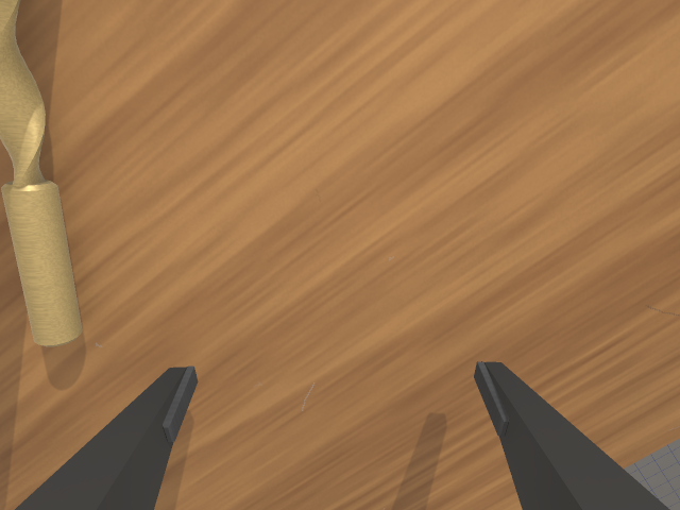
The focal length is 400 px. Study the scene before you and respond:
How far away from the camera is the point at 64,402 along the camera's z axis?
120 millimetres

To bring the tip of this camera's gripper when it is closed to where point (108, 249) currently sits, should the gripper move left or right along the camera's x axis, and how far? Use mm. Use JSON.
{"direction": "left", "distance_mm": 60}

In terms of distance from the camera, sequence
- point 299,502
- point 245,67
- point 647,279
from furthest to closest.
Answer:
point 299,502, point 647,279, point 245,67

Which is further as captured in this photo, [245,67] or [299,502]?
[299,502]

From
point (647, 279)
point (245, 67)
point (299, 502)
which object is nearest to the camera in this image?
point (245, 67)

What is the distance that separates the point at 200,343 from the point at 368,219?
0.060 meters

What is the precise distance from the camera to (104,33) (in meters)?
0.089

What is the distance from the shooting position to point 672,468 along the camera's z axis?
3.389 feet

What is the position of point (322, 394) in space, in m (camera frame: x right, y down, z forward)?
(-0.005, 0.043, 0.123)

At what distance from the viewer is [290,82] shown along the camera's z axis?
0.308 ft

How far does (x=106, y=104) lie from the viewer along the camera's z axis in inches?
3.69

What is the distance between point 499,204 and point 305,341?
0.066m

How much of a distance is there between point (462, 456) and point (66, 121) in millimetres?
150

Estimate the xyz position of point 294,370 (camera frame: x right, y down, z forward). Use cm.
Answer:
(-1.3, 3.4, 12.0)

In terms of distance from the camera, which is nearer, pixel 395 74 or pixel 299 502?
pixel 395 74

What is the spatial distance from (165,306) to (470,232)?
0.282 ft

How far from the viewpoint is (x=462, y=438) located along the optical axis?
131 millimetres

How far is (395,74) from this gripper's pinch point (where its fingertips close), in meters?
0.075

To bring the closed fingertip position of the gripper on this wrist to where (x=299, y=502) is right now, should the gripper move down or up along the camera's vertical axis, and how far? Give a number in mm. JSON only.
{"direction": "down", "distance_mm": 54}

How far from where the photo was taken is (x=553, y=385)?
0.126 m

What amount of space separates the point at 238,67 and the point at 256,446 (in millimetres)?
111

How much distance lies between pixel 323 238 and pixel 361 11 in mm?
54

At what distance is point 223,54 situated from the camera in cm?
9.1

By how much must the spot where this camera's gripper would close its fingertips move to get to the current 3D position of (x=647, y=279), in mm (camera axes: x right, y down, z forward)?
(89, -24, 9)

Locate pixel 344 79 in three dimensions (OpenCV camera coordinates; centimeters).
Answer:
(0.1, -4.1, 9.4)

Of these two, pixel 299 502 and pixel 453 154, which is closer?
pixel 453 154

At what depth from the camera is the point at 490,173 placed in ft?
0.338
